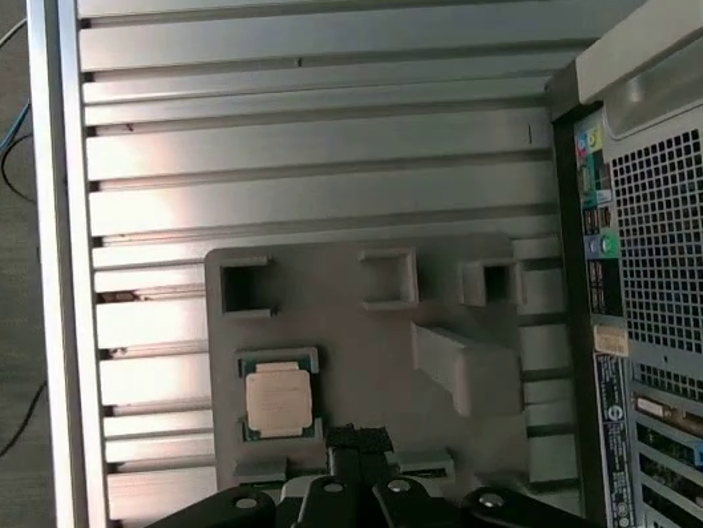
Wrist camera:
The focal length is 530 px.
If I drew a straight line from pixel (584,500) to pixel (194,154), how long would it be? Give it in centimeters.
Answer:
36.3 cm
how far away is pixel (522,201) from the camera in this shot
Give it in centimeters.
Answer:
38.4 cm
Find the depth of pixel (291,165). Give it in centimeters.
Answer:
37.2 cm
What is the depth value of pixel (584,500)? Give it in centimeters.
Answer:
37.3 cm
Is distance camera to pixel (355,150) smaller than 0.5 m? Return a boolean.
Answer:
True
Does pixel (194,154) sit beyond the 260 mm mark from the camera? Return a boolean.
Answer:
True
